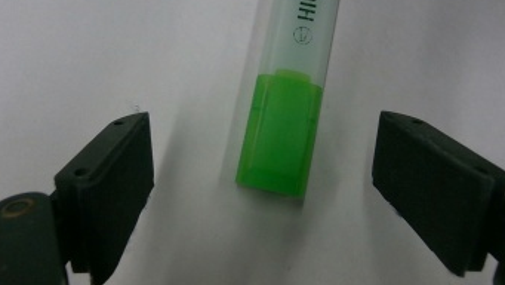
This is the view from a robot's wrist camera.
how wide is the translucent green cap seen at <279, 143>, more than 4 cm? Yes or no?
No.
